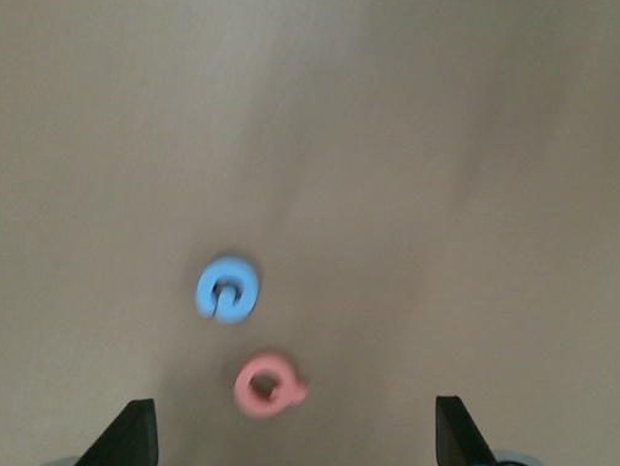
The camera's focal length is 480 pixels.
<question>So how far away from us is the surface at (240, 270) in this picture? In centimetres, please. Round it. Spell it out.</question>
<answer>Twenty-five centimetres.</answer>
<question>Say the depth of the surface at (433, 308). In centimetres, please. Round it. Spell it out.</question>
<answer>Twenty-seven centimetres.</answer>
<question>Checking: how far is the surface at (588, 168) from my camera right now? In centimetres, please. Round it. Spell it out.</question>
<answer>Twenty-six centimetres.</answer>
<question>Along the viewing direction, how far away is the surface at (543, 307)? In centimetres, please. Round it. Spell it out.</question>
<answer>Twenty-seven centimetres.</answer>
